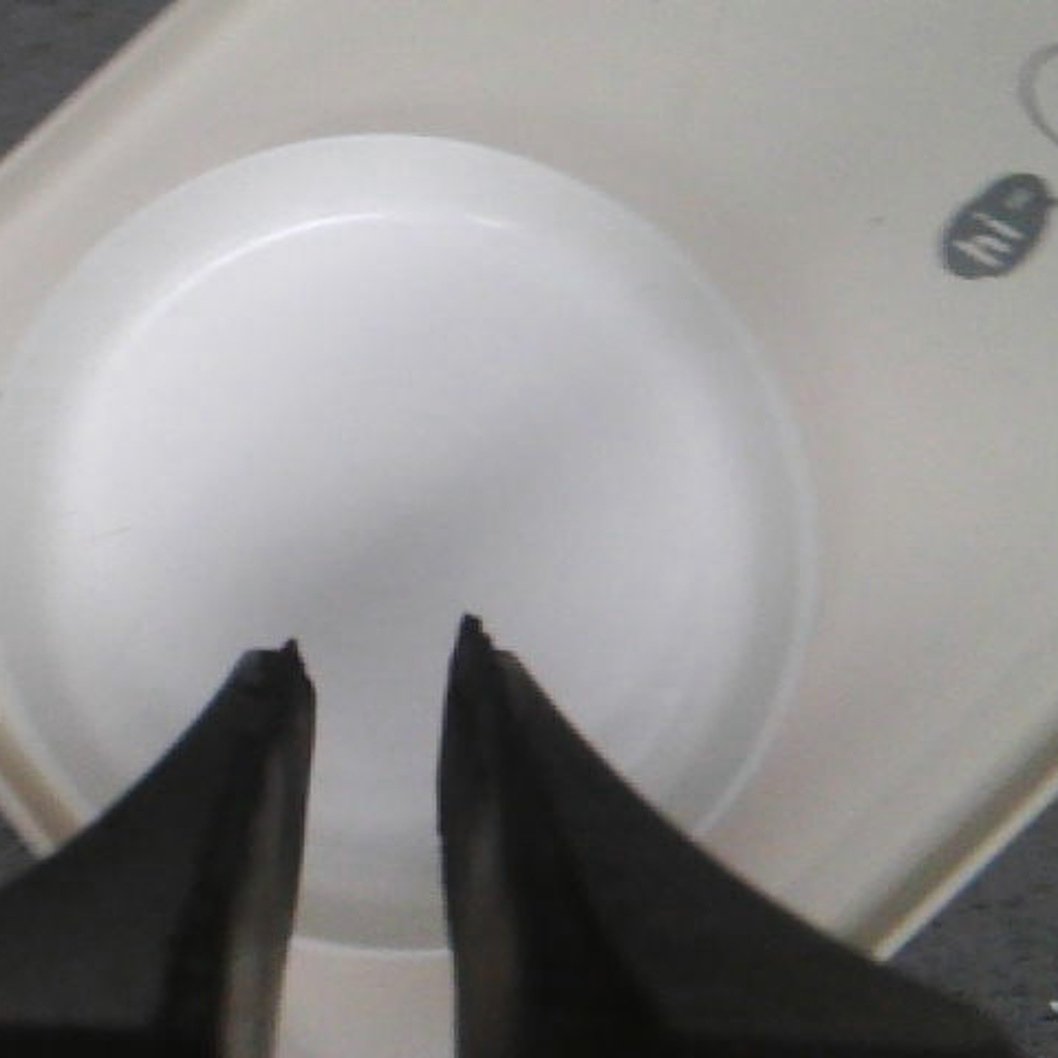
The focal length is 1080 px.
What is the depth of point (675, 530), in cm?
24.2
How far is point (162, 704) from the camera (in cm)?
25.1
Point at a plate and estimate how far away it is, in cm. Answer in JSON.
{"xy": [380, 386], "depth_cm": 26.2}
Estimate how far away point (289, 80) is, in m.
0.283
